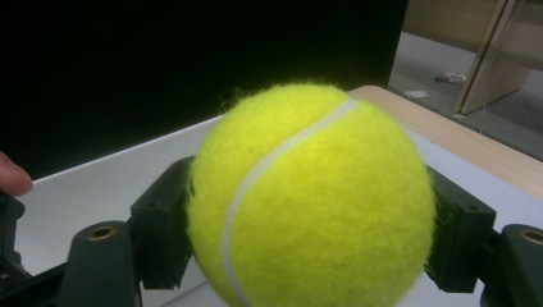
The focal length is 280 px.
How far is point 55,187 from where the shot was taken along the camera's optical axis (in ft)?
0.698

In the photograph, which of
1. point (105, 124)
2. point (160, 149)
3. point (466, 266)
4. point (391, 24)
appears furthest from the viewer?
point (391, 24)

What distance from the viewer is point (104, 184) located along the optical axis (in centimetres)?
23.1

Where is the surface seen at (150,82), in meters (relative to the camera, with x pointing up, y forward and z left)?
(0.261, 1.023, 0.444)

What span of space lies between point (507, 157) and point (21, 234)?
53.7cm

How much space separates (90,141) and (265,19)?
823 millimetres

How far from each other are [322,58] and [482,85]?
87.9 centimetres

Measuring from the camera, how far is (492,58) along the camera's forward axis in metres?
1.340

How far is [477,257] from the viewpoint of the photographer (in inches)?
2.73

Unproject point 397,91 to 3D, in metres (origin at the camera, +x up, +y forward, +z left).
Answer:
(0.416, 1.865, -0.851)

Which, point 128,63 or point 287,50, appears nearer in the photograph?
point 128,63

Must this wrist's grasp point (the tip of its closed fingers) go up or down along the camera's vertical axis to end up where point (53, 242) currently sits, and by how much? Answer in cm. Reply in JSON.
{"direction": "down", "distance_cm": 6.8}

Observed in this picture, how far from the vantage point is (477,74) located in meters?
1.412

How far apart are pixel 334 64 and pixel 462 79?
1.069 metres

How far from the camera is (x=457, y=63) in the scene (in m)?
2.136

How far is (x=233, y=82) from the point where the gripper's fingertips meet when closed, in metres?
1.154

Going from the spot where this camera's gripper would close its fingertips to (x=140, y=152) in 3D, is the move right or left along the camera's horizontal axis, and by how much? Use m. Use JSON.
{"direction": "left", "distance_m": 0.119}

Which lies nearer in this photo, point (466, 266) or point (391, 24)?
point (466, 266)

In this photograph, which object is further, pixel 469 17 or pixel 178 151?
pixel 469 17

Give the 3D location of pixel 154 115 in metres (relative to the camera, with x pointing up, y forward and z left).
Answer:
(0.151, 1.119, 0.470)

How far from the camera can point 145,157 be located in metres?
0.239

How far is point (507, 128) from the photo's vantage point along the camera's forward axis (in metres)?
1.461

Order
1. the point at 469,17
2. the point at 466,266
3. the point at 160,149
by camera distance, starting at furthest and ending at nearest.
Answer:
the point at 469,17 → the point at 160,149 → the point at 466,266

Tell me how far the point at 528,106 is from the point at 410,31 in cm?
80.0

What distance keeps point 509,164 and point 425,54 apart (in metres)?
2.338

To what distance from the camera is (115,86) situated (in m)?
0.975

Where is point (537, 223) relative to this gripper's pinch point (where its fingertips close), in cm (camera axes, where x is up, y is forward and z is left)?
(-6.1, 15.4, -24.7)
